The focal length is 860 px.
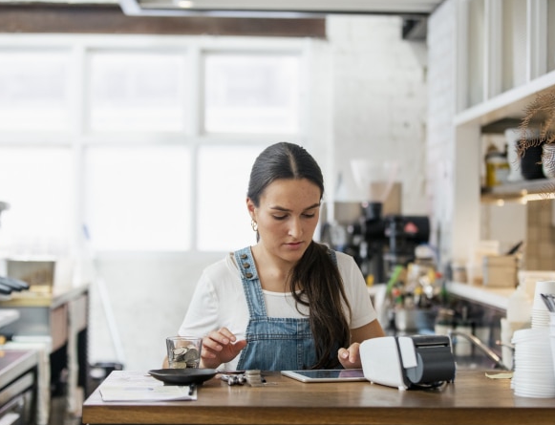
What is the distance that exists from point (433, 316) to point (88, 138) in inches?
141

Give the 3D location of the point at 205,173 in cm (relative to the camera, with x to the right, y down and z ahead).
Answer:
(-59, -32, 708)

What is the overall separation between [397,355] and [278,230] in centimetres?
59

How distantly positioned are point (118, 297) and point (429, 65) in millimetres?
3093

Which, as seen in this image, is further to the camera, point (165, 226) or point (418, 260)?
point (165, 226)

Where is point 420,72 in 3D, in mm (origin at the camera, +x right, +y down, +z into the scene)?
(1119, -1097, 6725)

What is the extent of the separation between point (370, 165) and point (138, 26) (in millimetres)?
2223

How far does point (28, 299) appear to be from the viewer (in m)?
4.77

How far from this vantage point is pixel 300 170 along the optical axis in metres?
2.53

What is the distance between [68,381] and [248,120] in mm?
2708

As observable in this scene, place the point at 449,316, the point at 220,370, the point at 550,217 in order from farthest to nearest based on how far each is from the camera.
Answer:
the point at 550,217 > the point at 449,316 > the point at 220,370

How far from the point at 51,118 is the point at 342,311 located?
507 centimetres

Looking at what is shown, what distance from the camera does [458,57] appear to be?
16.0 ft

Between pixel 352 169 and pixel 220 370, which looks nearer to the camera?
pixel 220 370

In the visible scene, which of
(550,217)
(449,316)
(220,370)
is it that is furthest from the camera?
(550,217)

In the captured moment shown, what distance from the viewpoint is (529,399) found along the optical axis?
1.99 meters

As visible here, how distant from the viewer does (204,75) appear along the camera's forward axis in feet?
23.1

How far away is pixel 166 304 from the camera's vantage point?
693 cm

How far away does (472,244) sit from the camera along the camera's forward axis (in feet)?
16.1

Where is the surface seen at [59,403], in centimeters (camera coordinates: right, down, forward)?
(-138, 121, 543)

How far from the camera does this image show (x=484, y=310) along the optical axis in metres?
4.22

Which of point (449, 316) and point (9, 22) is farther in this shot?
point (9, 22)

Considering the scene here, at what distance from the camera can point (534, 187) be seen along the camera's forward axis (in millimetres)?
4066
